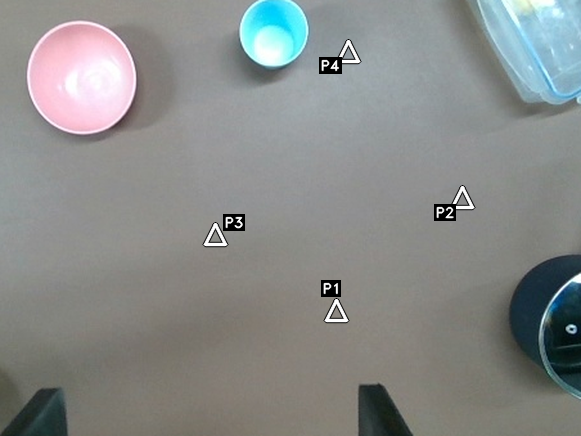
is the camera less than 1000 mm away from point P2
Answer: Yes
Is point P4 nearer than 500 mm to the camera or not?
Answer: No
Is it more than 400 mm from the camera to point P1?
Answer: Yes
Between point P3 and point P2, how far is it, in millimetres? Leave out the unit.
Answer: 326
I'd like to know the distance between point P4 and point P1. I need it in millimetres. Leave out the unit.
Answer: 338
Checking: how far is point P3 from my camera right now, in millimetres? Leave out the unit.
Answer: 660
